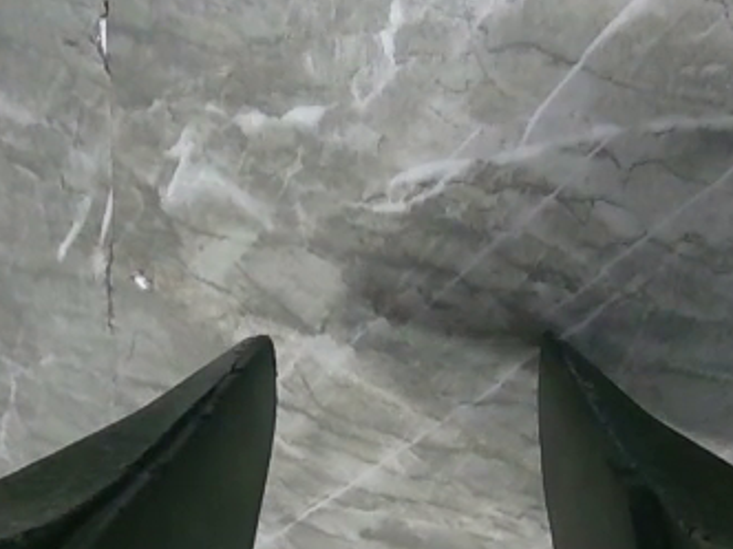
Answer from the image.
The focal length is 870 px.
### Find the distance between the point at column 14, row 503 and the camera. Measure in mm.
approx. 82 millimeters

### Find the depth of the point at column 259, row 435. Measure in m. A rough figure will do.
approx. 0.14 meters

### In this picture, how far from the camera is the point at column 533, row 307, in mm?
approx. 144 millimeters

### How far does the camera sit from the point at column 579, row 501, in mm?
approx. 103 millimeters

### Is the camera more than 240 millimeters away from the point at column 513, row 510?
no

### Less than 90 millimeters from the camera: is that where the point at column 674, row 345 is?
no

